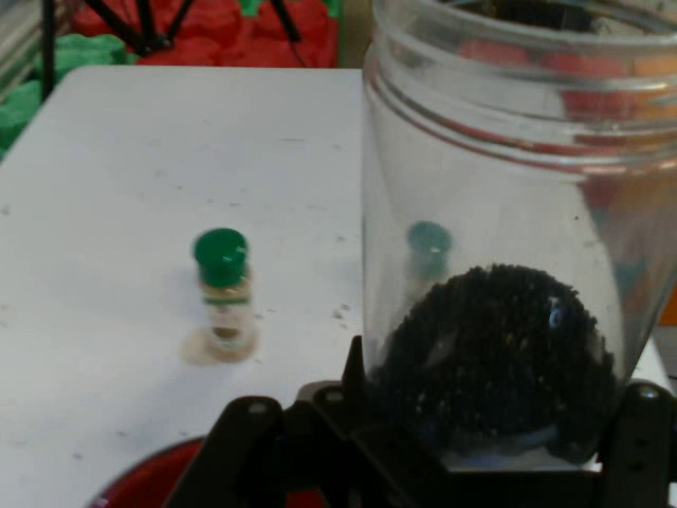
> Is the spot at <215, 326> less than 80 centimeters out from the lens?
Yes
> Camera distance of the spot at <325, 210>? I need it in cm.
Approx. 60.8 centimeters
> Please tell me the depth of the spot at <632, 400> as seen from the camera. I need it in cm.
Approx. 13.0 centimeters
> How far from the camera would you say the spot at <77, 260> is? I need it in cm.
Approx. 56.0 centimeters
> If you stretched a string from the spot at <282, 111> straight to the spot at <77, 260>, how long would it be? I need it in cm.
Approx. 30.0 centimeters
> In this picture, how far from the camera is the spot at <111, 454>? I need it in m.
Approx. 0.421 meters
